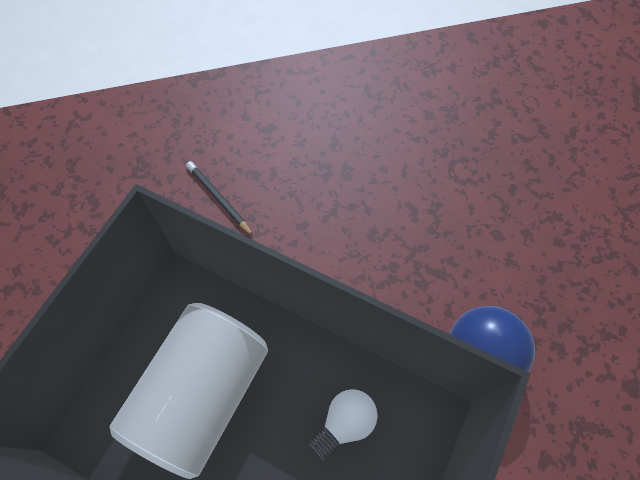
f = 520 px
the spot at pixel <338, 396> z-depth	16.0 inches
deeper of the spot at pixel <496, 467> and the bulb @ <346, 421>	the bulb @ <346, 421>
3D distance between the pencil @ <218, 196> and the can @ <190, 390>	8.1 inches
